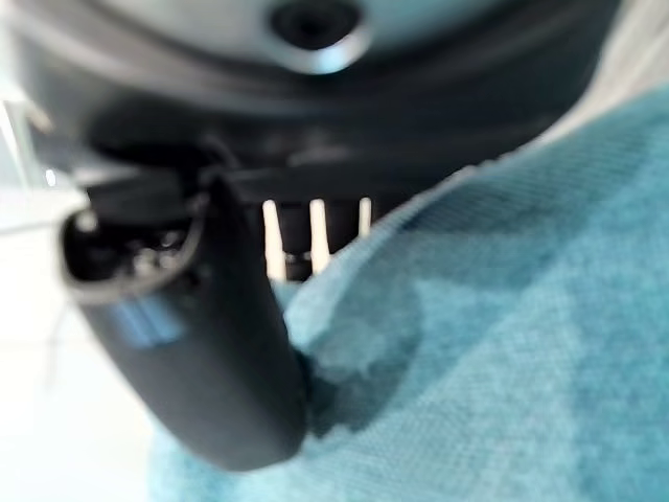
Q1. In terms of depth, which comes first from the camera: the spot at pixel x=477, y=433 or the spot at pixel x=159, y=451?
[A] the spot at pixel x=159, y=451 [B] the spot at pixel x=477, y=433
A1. [B] the spot at pixel x=477, y=433

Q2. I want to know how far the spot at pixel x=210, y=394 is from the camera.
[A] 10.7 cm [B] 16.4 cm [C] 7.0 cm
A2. [C] 7.0 cm

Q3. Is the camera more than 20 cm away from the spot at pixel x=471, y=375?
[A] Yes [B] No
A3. [B] No

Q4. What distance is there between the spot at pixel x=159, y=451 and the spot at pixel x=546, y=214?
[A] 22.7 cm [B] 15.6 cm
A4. [B] 15.6 cm

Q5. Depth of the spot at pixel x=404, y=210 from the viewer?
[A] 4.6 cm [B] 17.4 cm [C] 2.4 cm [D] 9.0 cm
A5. [D] 9.0 cm

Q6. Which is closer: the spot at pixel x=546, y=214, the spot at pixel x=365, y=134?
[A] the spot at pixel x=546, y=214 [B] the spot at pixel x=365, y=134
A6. [B] the spot at pixel x=365, y=134

